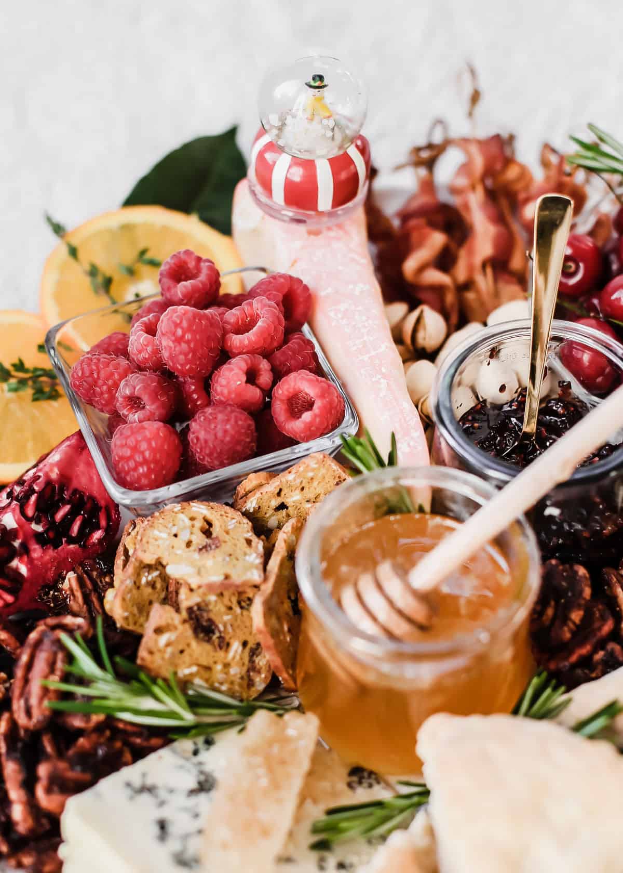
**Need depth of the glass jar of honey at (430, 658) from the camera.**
About 34.9 centimetres

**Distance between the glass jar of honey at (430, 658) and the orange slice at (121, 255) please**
About 26.3 centimetres

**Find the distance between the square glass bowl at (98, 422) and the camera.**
About 46.1 centimetres

